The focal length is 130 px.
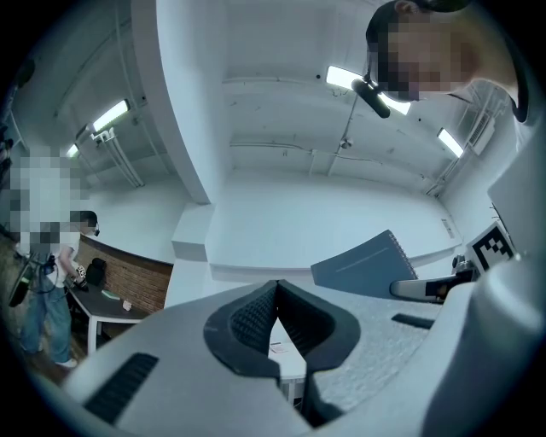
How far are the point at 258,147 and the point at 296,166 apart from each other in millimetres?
713

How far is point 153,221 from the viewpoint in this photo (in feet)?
5.16

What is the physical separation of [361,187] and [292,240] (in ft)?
5.78

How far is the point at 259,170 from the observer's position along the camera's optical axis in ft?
7.28

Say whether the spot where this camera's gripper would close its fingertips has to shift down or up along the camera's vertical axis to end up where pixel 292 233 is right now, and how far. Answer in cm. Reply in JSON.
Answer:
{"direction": "down", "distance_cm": 14.6}

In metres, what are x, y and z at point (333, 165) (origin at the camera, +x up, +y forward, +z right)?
(0.889, 2.021, 1.025)

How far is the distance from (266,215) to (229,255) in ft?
2.19

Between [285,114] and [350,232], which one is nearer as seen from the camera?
[350,232]

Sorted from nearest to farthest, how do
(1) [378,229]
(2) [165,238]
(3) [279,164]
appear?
(2) [165,238] → (1) [378,229] → (3) [279,164]

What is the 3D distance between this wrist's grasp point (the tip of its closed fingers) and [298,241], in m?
1.38

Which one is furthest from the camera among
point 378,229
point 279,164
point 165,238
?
point 279,164

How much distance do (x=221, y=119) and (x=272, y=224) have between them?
1.60 m

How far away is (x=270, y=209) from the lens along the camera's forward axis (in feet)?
5.60

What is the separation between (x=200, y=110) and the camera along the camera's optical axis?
3.107ft

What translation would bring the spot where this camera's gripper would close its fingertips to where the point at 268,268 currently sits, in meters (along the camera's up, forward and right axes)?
(-0.486, 1.172, -0.064)

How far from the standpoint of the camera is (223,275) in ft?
4.37

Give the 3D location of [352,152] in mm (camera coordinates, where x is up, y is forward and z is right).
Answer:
(1144, 1942, 1405)

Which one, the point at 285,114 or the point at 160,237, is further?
the point at 285,114

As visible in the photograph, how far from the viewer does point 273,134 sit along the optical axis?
6.341 feet

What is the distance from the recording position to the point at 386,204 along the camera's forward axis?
188.8cm

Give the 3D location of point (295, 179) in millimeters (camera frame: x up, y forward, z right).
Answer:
(622, 2099, 368)

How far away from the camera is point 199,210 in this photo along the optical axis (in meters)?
1.43

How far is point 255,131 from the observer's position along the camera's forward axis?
189.1cm

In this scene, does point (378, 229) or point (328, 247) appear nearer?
point (328, 247)

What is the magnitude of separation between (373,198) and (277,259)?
199.7 cm

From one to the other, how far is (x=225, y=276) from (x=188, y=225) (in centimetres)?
71.9

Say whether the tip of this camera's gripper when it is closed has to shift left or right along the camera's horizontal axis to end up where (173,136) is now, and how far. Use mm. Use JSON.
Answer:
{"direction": "left", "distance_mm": 826}
